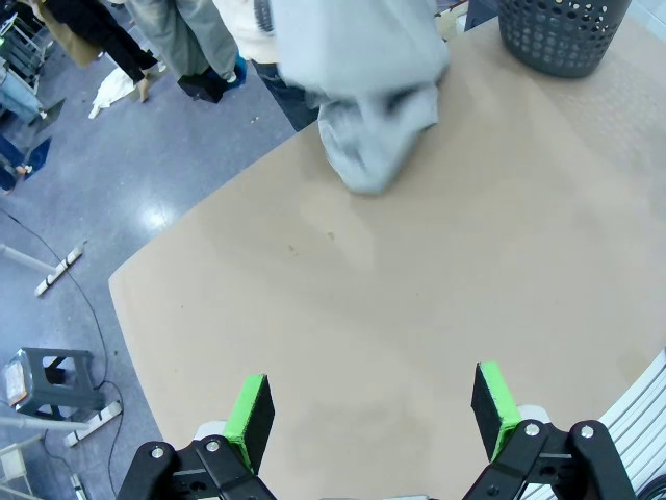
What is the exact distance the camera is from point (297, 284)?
491 mm

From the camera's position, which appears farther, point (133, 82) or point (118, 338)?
point (133, 82)

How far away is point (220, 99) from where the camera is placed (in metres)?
1.897

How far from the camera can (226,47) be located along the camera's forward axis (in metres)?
1.775

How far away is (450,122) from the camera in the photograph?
51.1 cm

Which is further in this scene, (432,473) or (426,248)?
(426,248)

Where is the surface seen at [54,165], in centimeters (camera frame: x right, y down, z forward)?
(-204.9, -66.5, 220.0)

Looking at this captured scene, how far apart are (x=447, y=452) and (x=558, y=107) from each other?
20.12 inches

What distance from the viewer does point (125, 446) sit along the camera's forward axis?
4.553 feet

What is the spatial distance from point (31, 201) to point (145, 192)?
130.6 cm

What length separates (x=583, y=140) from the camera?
1.475 feet

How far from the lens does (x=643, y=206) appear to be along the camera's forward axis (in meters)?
0.396

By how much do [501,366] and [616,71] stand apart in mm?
552

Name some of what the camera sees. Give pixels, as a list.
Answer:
- grey step stool [47, 380]

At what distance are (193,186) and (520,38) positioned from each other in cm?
159.1

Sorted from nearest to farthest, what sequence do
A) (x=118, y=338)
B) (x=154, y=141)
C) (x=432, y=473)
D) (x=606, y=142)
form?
(x=432, y=473) → (x=606, y=142) → (x=118, y=338) → (x=154, y=141)

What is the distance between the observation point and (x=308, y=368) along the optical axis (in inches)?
17.78

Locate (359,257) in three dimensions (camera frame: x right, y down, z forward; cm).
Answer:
(3.6, 0.4, 48.1)
